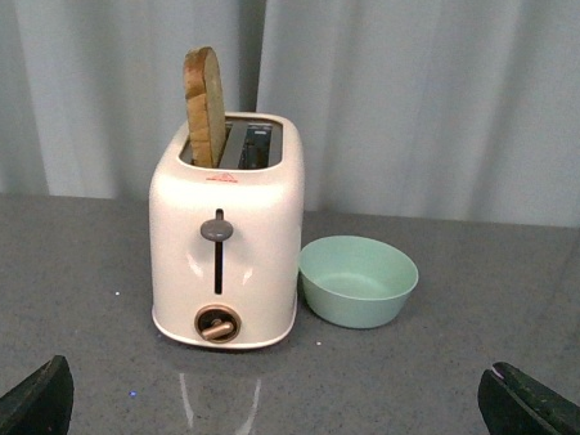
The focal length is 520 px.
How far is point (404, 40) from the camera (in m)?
0.606
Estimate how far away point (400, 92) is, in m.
0.640
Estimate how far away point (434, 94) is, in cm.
64.2
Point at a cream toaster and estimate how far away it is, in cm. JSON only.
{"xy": [224, 223], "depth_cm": 37.3}
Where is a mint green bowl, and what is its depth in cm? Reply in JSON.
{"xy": [359, 281], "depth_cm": 57.1}
